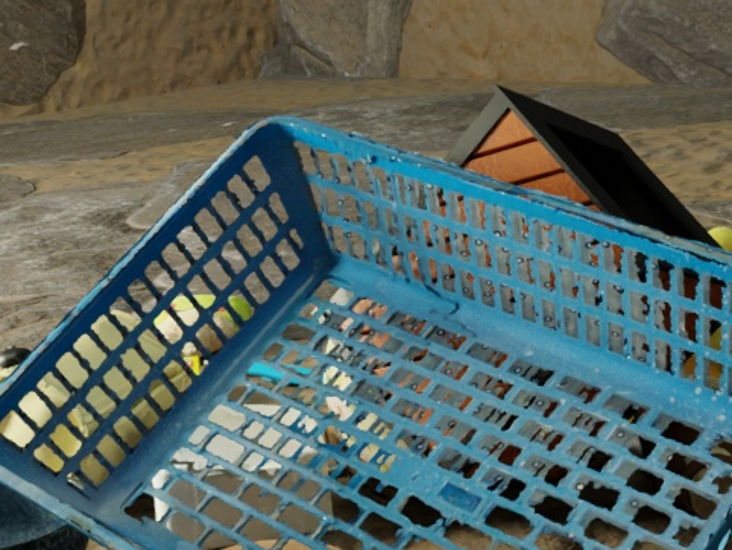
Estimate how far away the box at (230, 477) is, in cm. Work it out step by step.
Endpoints: (153, 494), (330, 496)
Physical size: about 10.7 cm
Size in the image = sqrt((330 - 153)^2 + (496 - 494)^2) = 177 px
Focal length: about 1390 px
Distance from the camera = focal length * physical size / size in the image = 1390 * 10.7 / 177 = 84.0 cm
